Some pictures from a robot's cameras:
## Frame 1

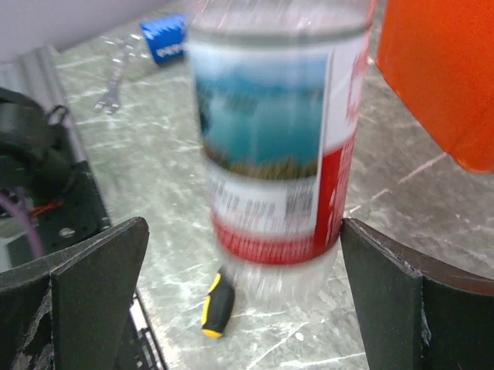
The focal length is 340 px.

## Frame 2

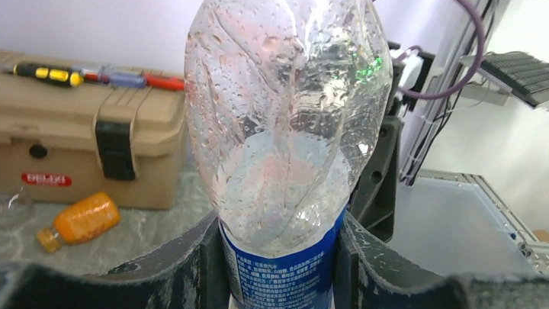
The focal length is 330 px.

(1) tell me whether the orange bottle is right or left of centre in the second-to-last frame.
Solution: right
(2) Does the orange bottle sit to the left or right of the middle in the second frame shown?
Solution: left
